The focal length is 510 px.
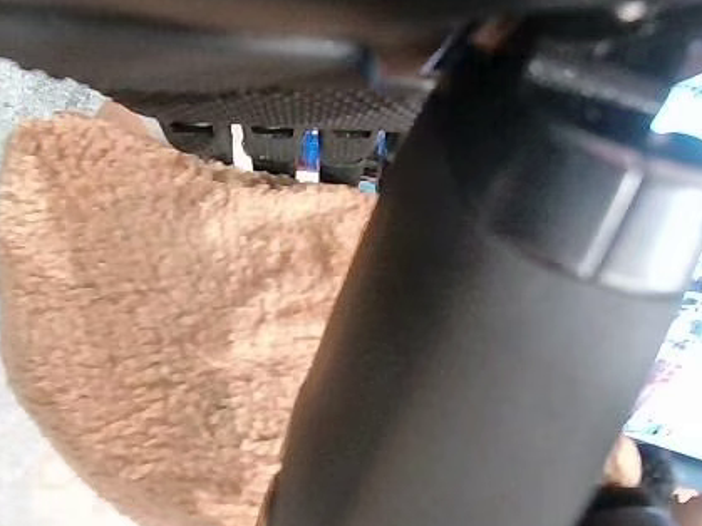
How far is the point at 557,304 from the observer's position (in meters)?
0.07

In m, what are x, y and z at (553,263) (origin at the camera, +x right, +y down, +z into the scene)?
(0.024, 0.000, 0.064)

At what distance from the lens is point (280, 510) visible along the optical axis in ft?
0.29

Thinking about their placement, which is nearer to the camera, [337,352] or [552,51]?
[552,51]

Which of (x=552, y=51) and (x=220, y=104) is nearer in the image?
(x=552, y=51)

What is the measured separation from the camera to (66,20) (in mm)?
54

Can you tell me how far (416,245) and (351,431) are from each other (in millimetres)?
30

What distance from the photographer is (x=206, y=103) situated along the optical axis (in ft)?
0.26

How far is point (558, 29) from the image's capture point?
5.9cm

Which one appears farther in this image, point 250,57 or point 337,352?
point 337,352

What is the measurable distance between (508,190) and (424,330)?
22mm

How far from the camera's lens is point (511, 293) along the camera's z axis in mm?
67

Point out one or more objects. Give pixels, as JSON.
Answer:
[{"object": "cloth", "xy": [146, 339]}]

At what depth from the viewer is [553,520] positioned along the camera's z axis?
0.08 meters

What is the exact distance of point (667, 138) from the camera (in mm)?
61

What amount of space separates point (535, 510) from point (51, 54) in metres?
0.09

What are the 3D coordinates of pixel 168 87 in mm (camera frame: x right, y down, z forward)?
(-26, -25, 69)

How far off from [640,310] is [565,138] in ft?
0.08
